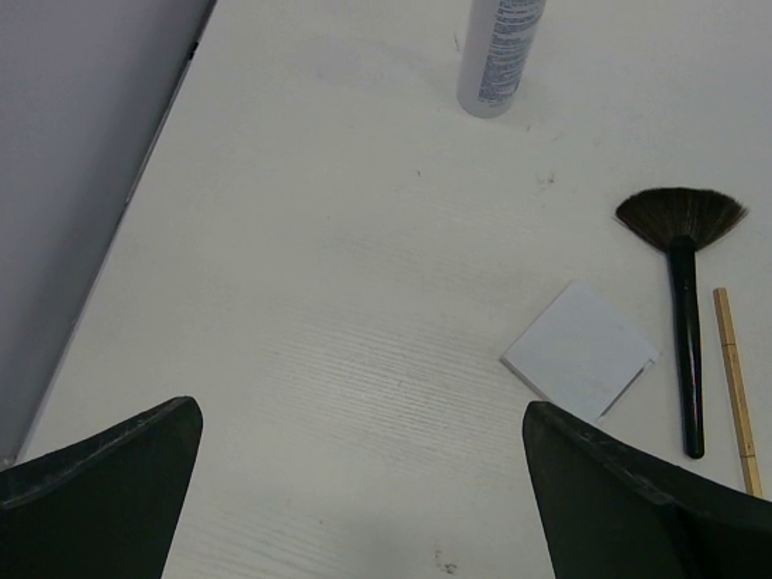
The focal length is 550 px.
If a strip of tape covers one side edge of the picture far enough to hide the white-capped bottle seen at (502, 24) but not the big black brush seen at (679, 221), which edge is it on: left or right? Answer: Left
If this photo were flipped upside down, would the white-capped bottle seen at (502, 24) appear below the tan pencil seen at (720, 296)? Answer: Yes
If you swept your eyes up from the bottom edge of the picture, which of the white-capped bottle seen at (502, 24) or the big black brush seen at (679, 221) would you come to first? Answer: The big black brush
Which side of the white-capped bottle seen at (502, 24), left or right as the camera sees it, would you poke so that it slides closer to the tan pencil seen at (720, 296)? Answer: Left
